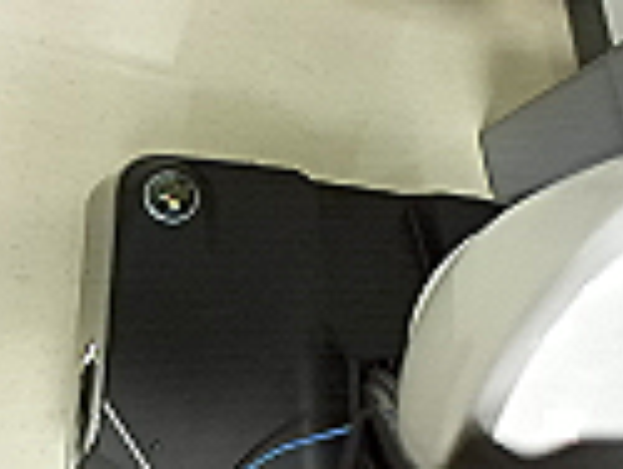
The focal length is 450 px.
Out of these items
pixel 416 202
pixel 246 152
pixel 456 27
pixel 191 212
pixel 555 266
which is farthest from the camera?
pixel 456 27

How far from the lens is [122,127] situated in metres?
0.761

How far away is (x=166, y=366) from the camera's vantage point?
0.416 meters

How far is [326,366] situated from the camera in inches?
17.84

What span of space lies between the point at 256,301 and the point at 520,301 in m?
0.358

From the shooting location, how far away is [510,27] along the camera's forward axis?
1.224m

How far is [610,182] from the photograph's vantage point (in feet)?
0.493

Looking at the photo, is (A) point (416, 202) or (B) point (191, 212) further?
(A) point (416, 202)

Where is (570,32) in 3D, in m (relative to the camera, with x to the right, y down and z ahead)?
(0.765, -0.597, 1.304)

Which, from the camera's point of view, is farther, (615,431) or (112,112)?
(112,112)

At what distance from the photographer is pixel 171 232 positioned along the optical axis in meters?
0.458

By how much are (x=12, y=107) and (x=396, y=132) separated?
0.715 metres

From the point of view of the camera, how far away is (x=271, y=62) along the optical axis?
0.916 meters

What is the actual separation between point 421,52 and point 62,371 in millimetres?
989

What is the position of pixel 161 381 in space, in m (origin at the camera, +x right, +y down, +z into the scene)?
(-0.134, 0.132, 0.410)

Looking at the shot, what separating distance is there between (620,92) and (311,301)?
2.558 ft

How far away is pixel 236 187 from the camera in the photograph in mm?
503
